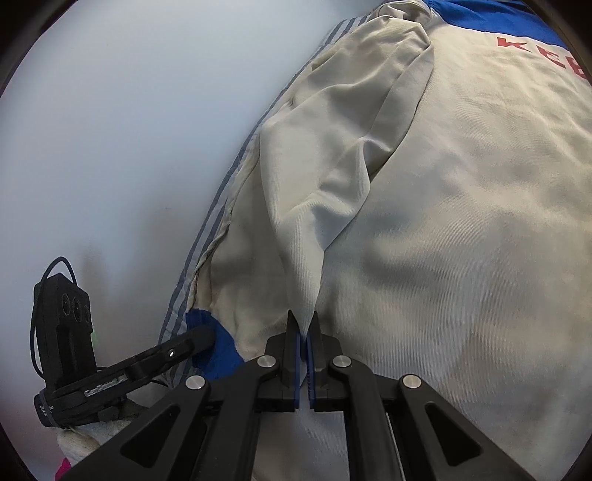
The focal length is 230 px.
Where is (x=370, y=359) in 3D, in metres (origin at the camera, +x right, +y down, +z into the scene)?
(0.035, 0.049, 0.095)

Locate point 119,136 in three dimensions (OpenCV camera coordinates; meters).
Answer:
(-0.193, -0.130, 0.169)

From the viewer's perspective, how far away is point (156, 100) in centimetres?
18.1

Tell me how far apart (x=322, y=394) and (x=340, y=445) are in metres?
0.06

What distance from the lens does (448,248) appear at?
0.09 m

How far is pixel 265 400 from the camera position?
65 millimetres

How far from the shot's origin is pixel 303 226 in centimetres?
11.9

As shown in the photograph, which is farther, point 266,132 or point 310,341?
point 266,132

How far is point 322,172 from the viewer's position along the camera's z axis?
13.6 cm

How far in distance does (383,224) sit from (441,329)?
0.190 ft

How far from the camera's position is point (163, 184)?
0.738ft

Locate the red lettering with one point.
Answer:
(543, 56)

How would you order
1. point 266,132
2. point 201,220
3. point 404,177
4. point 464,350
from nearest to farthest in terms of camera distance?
point 464,350
point 404,177
point 266,132
point 201,220

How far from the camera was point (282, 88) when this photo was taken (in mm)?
280

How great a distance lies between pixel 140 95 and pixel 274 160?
204 mm

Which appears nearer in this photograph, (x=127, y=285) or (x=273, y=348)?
(x=273, y=348)

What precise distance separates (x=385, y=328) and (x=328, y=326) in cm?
3.0

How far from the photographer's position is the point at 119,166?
7.14 inches
